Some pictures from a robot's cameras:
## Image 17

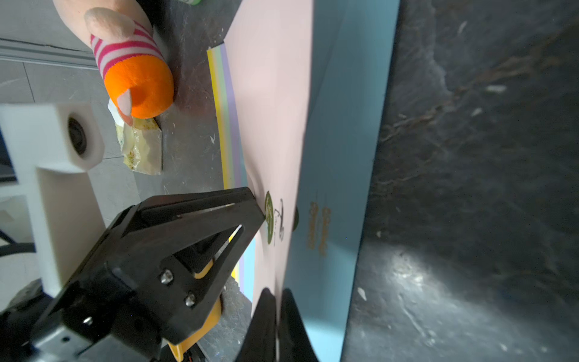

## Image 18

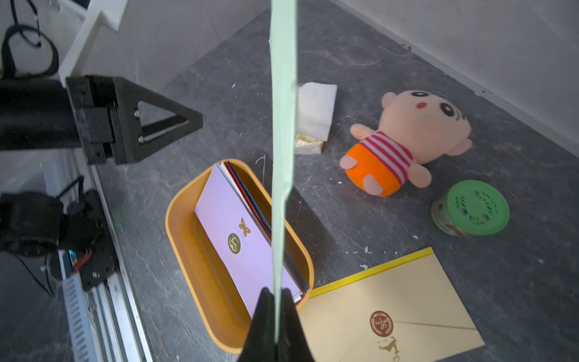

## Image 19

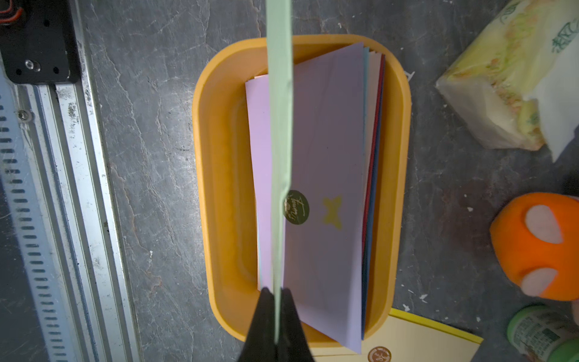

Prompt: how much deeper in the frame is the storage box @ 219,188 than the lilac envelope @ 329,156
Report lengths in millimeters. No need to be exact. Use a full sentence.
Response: Along the optical axis, the storage box @ 219,188 is offset behind the lilac envelope @ 329,156 by 39 mm.

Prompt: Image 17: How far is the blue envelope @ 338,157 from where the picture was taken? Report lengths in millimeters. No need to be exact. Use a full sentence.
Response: Seen from the camera, the blue envelope @ 338,157 lies at a depth of 110 mm.

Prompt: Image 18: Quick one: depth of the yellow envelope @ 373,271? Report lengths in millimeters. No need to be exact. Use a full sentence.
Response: Relative to the camera, the yellow envelope @ 373,271 sits at a depth of 311 mm.

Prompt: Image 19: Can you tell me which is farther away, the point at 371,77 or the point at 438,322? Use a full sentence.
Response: Seen from the camera, of the point at 371,77 and the point at 438,322 the further one is the point at 438,322.

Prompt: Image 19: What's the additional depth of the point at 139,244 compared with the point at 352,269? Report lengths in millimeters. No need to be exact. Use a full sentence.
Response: The depth of the point at 139,244 exceeds that of the point at 352,269 by 94 mm.

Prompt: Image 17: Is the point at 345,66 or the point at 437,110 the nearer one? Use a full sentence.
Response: Comparing the point at 345,66 and the point at 437,110, the smaller distance from the camera belongs to the point at 437,110.

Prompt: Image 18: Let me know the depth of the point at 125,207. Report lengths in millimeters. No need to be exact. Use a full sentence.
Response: The range from the camera to the point at 125,207 is 433 mm.

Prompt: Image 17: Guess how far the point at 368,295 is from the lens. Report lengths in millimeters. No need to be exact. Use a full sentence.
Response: The distance from the camera to the point at 368,295 is 114 mm.

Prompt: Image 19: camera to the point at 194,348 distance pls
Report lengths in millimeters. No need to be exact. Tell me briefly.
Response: The depth at the point at 194,348 is 275 mm.

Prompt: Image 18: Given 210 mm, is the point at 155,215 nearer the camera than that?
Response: No

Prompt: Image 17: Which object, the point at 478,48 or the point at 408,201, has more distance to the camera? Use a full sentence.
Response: Of the point at 478,48 and the point at 408,201, the one with the larger depth is the point at 408,201.

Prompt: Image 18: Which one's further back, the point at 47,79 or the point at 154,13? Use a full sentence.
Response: Of the two, the point at 47,79 and the point at 154,13, the farther is the point at 154,13.

